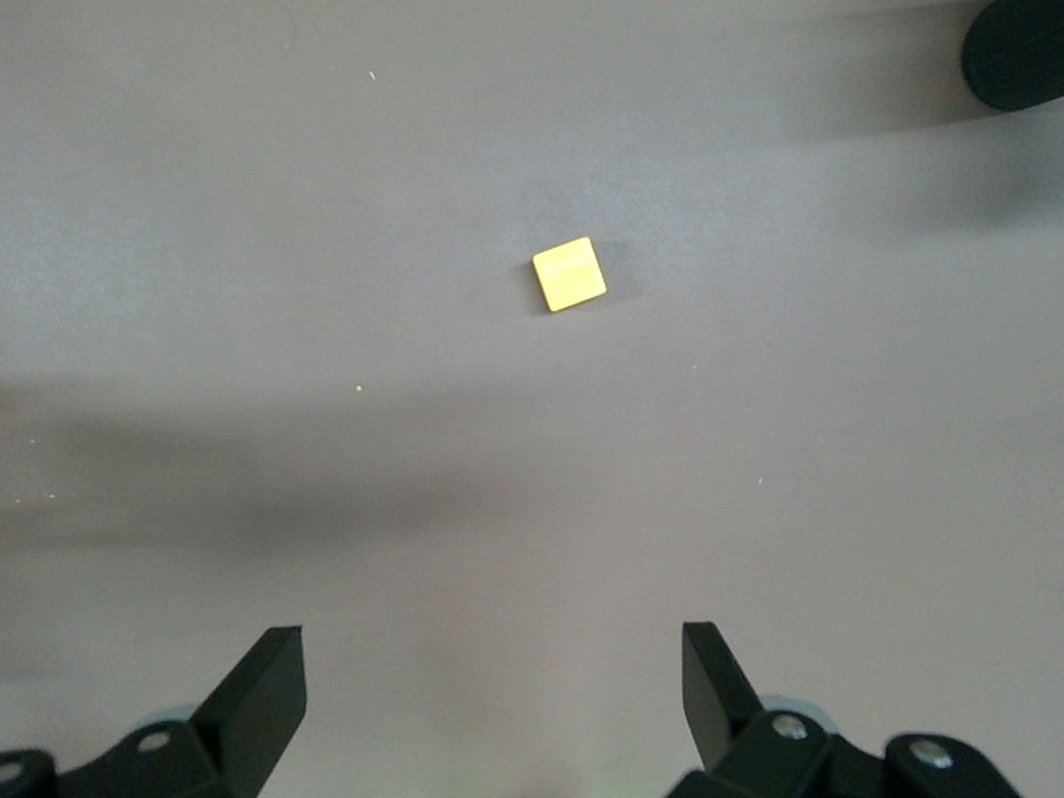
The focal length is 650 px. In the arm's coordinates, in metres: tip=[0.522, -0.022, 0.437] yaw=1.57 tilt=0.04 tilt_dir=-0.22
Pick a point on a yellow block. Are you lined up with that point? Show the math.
Yellow block: pixel (567, 270)
Going straight down, the gripper lands at: (523, 393)
Gap right in the picture: about 0.040 m
Gap up in the picture: about 0.111 m
Picture right, in the arm's axes = (cos(yaw), sin(yaw)) = (cos(1.57), sin(1.57)) = (0.001, 1.000)
Picture up, in the arm's axes = (-sin(yaw), cos(yaw)) = (-1.000, 0.001)
Move = gap right * picture right + gap up * picture up = 0.040 * (0.001, 1.000) + 0.111 * (-1.000, 0.001) = (-0.111, 0.040) m
Target = tip + move = (0.522, -0.022) + (-0.111, 0.040) = (0.411, 0.018) m
Distance to move = sqrt((-0.111)^2 + 0.040^2) = 0.118 m
Lined up (within 0.02 m)? 0.118 >= 0.02, so no
